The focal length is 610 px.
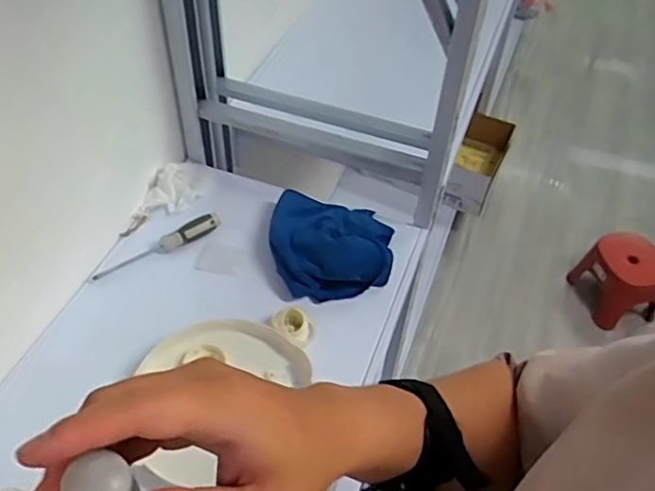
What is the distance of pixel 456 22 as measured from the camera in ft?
2.38

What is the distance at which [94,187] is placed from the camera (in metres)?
0.92

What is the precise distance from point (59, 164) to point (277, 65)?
38.6 centimetres

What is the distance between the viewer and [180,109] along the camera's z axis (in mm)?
958

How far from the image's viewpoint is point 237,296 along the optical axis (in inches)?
33.53

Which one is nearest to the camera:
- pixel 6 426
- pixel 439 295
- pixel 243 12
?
pixel 6 426

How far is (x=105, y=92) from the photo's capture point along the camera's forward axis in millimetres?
874

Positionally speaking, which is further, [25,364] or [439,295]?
[439,295]

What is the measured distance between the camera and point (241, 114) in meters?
0.96

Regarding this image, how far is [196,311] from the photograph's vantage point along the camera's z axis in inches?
33.01

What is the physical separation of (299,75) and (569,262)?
5.820 feet

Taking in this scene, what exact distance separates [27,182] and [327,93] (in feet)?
1.57

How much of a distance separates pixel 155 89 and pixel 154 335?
1.210ft

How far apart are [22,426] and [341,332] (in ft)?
1.49

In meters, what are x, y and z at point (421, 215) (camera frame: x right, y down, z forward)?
(0.148, -0.047, 0.974)

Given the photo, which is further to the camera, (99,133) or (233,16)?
(233,16)

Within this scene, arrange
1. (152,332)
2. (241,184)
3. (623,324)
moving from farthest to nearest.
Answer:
1. (623,324)
2. (241,184)
3. (152,332)

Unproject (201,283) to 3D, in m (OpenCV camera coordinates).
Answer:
(-0.175, 0.053, 0.854)

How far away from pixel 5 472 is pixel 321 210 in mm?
512

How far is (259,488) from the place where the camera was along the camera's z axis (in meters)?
0.27

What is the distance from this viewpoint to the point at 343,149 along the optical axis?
919 mm

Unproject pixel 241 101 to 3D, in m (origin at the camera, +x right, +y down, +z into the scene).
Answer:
(-0.137, -0.230, 0.980)

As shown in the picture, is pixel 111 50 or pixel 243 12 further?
pixel 243 12
